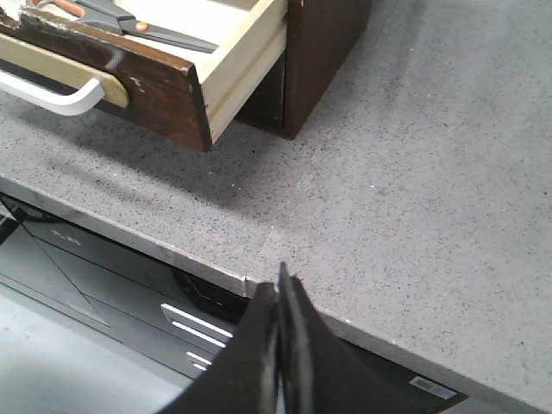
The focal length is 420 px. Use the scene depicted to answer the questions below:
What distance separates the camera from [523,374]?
0.331 metres

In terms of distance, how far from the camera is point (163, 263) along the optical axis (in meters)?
0.480

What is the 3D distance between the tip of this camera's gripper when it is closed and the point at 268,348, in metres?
0.036

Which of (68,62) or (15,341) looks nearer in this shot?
(68,62)

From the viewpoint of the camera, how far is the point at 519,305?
0.365m

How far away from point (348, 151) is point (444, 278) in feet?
0.542

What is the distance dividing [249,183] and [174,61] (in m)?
0.192

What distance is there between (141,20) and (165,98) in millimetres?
154

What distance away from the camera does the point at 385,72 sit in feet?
1.795

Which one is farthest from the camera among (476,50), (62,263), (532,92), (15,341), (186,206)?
(15,341)

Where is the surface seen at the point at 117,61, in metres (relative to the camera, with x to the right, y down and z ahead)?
(-0.102, -0.089, 0.281)

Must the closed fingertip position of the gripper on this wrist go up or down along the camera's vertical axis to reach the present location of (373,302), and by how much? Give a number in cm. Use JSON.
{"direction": "down", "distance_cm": 5.8}

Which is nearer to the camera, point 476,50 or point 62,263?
point 476,50

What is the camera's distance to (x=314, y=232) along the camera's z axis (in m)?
0.404

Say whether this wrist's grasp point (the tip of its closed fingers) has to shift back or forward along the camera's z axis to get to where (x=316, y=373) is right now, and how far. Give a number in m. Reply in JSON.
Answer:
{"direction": "back", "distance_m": 0.045}

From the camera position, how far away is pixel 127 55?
272 millimetres

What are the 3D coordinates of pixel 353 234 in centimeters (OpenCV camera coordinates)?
(7.6, 3.5, 40.4)

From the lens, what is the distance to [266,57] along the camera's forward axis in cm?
35.0

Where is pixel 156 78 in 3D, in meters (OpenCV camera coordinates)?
(-0.075, -0.077, 0.275)

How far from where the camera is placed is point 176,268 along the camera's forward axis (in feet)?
1.547

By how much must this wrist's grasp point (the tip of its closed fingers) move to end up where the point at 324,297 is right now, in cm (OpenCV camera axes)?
(4.1, 5.4, 25.0)

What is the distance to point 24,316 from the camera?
121.6 cm

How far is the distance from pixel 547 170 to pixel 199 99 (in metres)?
0.382

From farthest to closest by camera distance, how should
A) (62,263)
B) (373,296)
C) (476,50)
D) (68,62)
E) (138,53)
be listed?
(62,263), (476,50), (373,296), (68,62), (138,53)

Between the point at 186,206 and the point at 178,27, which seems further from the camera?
the point at 186,206

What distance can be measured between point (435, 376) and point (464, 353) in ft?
0.101

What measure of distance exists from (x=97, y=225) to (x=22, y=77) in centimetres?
15.6
